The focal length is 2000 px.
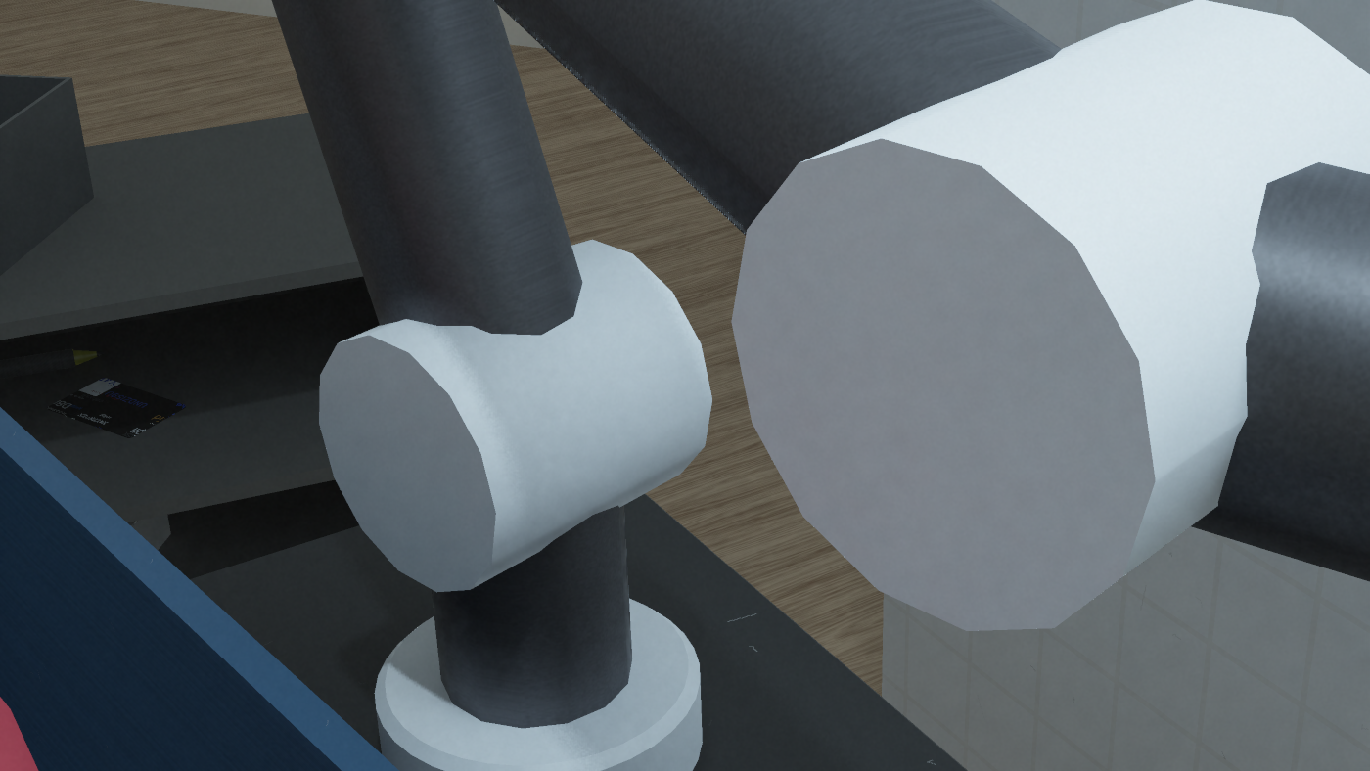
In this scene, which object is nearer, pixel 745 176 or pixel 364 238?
pixel 745 176

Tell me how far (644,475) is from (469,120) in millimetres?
130

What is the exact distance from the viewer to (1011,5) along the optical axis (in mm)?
846

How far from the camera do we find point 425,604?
0.808 metres

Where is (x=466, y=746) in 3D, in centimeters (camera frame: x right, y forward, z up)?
(-7.3, 66.9, -12.1)

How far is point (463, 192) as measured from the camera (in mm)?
610

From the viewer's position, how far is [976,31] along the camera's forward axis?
37.0cm

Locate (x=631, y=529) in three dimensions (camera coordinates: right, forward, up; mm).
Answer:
(-23, 853, -62)

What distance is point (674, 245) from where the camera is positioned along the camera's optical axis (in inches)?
120.94

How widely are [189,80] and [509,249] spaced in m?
3.385

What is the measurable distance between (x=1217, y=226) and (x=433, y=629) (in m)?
0.462

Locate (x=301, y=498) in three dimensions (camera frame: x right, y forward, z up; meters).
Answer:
(-0.302, 1.572, -0.089)

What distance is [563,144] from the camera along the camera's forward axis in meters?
3.470

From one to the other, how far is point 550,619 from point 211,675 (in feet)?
0.582

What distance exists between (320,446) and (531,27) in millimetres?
930

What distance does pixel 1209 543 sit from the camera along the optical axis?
828 millimetres

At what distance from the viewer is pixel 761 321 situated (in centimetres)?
35.5

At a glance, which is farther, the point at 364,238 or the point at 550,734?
the point at 550,734

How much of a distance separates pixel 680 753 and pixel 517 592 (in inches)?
3.48

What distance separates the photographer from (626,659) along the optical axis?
0.693 meters

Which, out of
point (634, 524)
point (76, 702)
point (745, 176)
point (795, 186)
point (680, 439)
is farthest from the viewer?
point (634, 524)

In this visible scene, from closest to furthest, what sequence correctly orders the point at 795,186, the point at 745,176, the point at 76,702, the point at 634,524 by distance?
the point at 795,186, the point at 745,176, the point at 76,702, the point at 634,524
